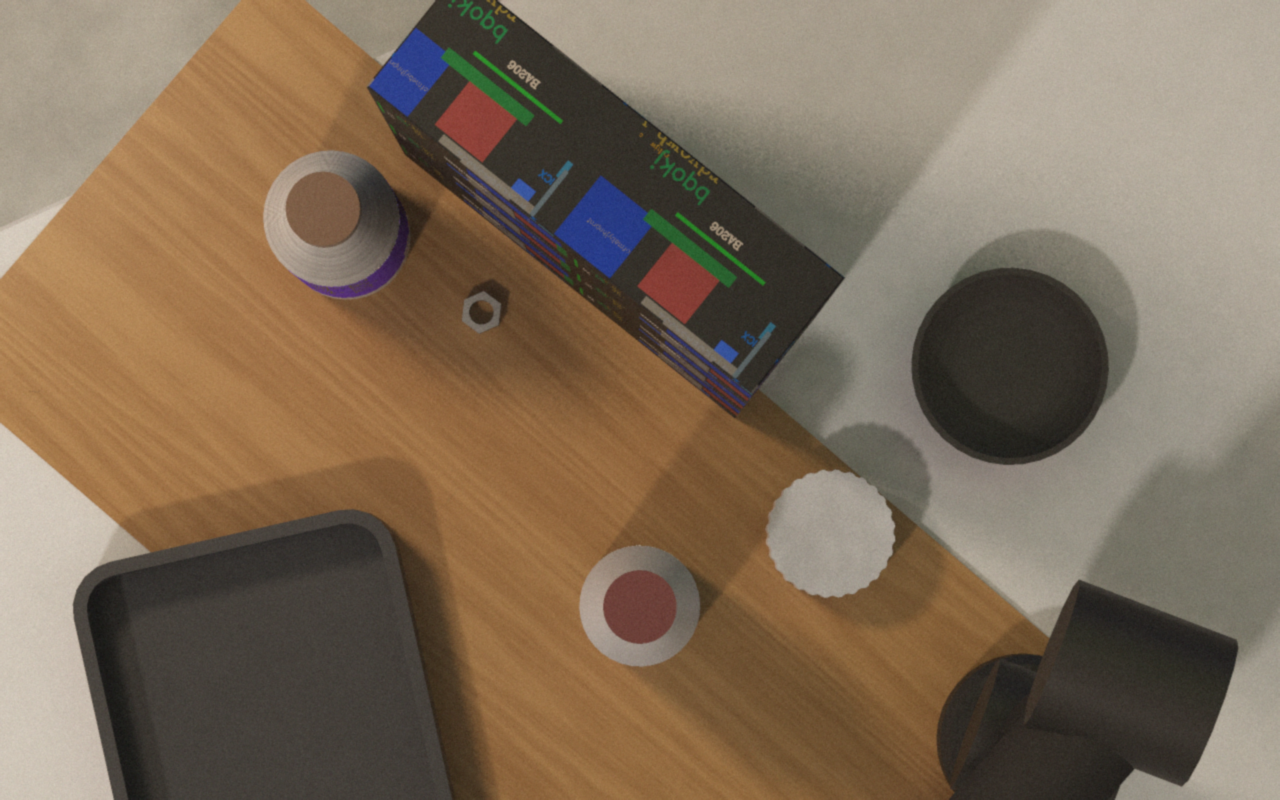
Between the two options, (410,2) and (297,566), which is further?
(410,2)

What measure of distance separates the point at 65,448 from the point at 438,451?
0.16 meters

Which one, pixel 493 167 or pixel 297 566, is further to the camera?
pixel 297 566

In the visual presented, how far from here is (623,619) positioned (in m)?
1.96

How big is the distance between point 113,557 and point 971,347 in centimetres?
38.6

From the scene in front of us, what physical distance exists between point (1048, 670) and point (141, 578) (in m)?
0.51

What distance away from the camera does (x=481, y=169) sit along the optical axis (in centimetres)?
180.5

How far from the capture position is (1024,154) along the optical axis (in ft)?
6.94

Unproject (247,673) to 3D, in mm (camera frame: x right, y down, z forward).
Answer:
(-171, 119, 2103)

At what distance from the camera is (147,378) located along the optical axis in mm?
2110

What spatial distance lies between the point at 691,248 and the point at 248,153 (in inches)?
14.44

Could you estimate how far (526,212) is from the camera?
180.5 centimetres

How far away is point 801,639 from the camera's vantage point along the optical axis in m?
2.11

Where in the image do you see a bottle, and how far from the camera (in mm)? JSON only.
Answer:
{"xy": [639, 605], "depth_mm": 1963}

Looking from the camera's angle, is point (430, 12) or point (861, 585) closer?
point (430, 12)

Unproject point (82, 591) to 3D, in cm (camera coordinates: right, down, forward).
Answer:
(-23.9, 8.2, 207.2)

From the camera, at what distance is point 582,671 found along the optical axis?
6.910 ft

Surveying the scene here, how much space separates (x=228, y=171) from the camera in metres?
2.11
